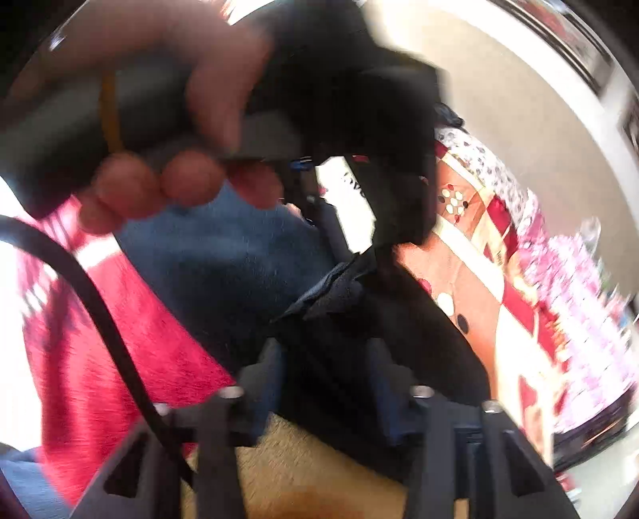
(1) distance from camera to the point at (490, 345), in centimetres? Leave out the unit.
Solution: 29.8
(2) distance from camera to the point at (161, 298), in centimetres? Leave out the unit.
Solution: 11.9
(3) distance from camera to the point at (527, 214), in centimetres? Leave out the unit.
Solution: 78.1
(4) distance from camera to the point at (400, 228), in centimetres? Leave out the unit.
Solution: 13.1
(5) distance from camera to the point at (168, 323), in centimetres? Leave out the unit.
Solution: 11.5
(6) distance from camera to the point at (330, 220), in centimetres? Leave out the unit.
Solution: 17.9
